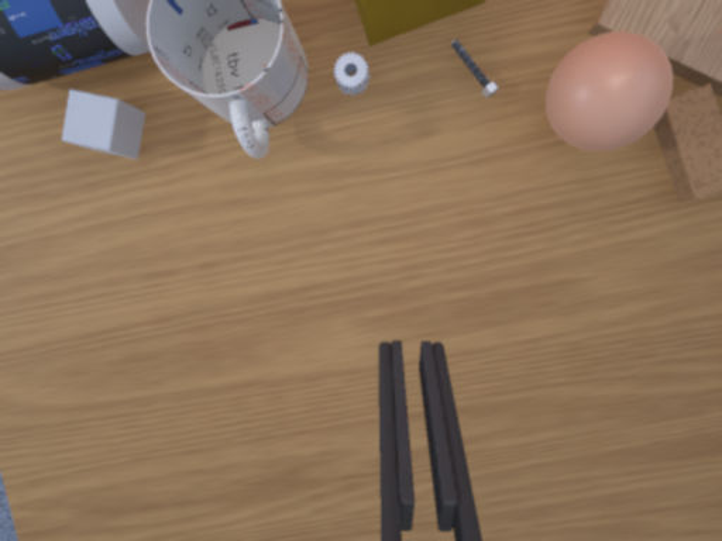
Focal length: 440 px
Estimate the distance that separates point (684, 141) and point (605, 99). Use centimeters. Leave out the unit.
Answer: 8.3
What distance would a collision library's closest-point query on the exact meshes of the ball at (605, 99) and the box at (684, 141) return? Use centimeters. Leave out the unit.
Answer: 1.2
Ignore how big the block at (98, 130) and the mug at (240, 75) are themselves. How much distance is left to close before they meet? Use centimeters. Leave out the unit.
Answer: 4.7
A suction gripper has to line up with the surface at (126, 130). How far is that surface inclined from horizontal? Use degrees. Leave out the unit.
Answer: 90
